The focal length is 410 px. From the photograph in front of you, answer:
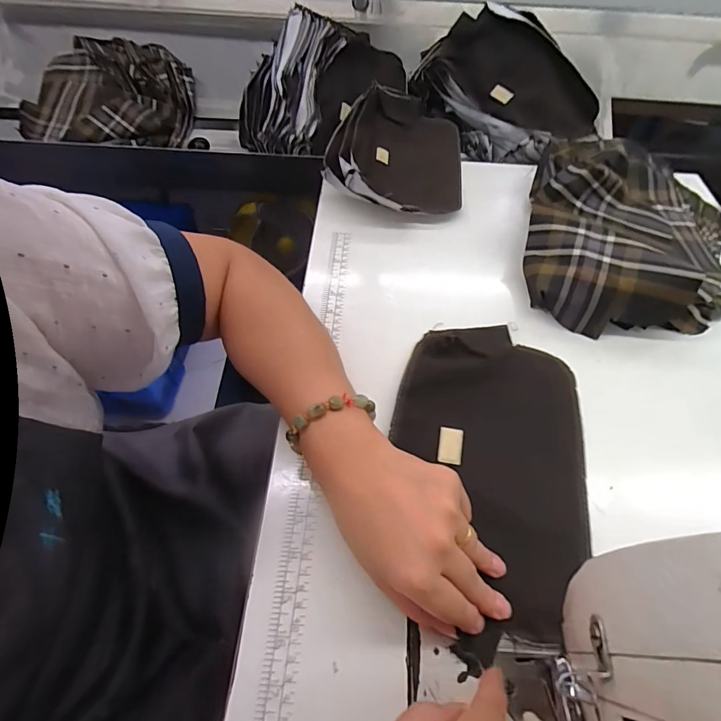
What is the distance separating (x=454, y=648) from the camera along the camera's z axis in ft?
0.872

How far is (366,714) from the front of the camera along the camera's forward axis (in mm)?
250

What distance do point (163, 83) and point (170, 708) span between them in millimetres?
851

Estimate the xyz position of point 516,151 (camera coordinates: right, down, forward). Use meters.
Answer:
(0.220, -0.294, 0.568)

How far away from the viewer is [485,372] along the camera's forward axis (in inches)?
14.34

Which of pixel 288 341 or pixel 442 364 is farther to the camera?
pixel 442 364

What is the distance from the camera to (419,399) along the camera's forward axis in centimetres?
35.8

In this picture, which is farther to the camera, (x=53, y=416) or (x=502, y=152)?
(x=502, y=152)

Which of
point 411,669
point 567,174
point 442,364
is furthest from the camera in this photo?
point 567,174

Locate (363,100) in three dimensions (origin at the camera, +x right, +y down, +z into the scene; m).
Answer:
(0.005, -0.364, 0.567)

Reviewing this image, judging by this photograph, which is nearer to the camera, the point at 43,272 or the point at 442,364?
the point at 43,272

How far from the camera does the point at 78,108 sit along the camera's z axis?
676mm

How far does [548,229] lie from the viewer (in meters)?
0.422

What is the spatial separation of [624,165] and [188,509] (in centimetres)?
65.0

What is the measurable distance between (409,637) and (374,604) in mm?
30

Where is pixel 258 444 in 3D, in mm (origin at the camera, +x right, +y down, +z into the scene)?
(-120, 99, 479)

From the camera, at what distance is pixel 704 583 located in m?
0.108

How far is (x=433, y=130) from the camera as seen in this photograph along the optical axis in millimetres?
601

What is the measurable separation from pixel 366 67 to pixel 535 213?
15.89 inches

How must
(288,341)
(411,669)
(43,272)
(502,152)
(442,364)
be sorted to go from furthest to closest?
(502,152) > (442,364) > (288,341) > (411,669) > (43,272)

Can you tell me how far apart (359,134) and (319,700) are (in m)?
0.602

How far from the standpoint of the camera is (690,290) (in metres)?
0.371

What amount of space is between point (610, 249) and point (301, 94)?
49.1 cm
